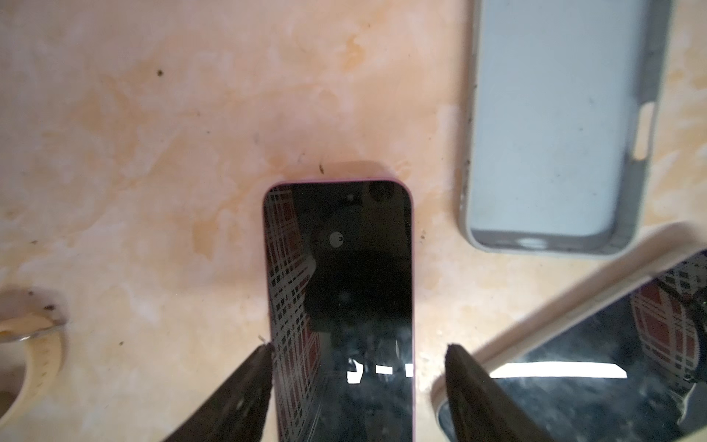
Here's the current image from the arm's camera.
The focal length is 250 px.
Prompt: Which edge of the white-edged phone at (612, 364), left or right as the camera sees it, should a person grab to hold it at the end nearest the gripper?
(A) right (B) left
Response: (B)

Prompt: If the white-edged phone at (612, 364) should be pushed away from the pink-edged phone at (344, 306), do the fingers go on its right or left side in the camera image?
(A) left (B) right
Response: (A)

